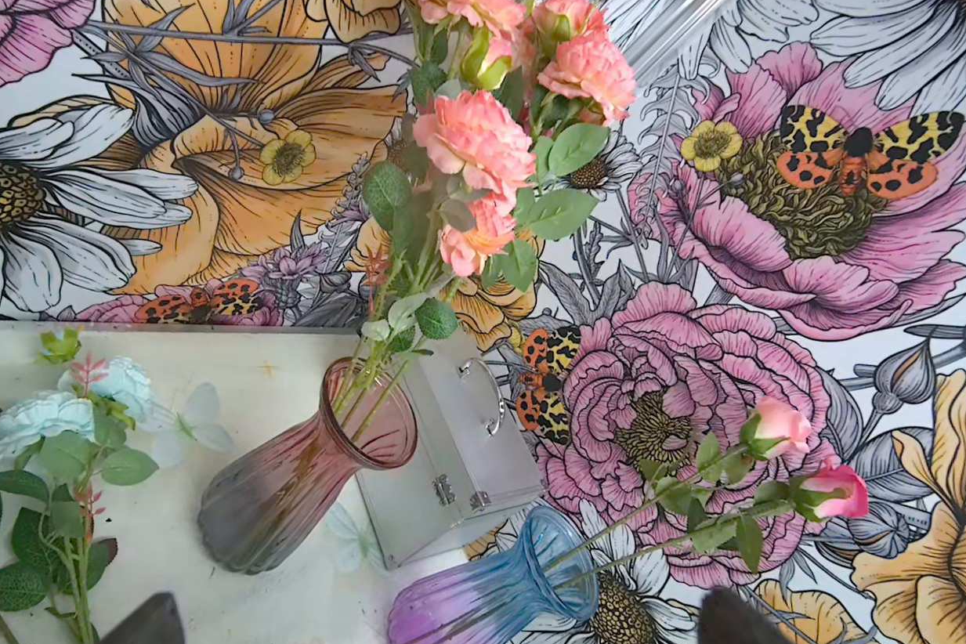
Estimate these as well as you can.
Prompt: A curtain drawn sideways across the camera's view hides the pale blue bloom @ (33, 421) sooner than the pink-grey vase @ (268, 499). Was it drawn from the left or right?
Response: left

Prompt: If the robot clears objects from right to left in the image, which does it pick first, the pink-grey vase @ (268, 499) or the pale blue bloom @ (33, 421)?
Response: the pink-grey vase

